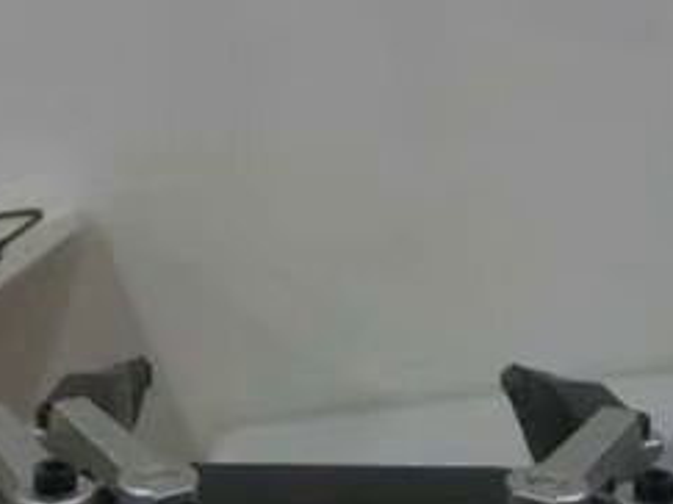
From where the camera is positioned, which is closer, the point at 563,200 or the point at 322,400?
the point at 563,200

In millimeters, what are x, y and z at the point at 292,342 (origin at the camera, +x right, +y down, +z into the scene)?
(-37, 71, 748)

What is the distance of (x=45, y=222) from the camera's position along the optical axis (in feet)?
2.218

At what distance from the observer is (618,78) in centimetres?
66.5

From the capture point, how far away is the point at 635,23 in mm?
653

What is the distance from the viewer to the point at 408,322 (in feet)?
2.397

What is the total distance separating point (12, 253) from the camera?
0.611 meters

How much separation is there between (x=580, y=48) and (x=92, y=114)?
1.247 ft

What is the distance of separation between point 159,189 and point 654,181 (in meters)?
0.380

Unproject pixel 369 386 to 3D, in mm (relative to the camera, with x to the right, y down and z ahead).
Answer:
(25, 106, 748)

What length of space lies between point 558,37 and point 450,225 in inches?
6.37

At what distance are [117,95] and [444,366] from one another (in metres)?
0.336

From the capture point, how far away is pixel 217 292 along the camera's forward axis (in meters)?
0.746

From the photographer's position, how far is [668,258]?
69.4cm

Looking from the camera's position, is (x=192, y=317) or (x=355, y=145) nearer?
(x=355, y=145)

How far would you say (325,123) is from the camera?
69.7 cm

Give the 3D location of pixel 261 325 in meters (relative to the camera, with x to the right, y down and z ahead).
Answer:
(-0.062, 0.058, 0.748)

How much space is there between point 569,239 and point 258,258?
240mm

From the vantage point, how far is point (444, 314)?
725mm

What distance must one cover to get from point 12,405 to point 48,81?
0.941 ft

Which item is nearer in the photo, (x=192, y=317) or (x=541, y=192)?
(x=541, y=192)
